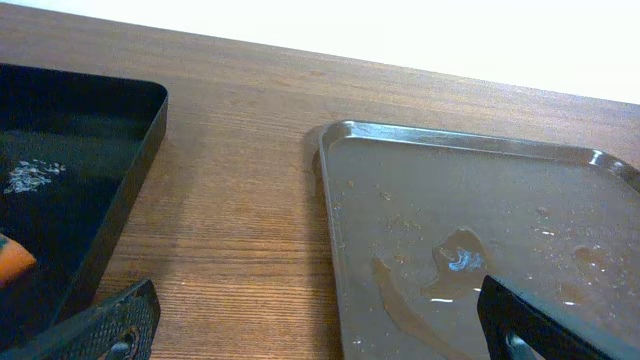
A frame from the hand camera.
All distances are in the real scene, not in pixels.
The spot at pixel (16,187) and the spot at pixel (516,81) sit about 72.8 cm from each other.
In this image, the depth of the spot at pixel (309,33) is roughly 52.4 cm.
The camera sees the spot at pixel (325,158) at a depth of 34.0 cm.
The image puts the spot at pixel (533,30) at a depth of 54.4 cm.
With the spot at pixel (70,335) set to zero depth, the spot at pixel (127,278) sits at 14.8 cm.
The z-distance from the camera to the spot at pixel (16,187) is 24.4 cm.
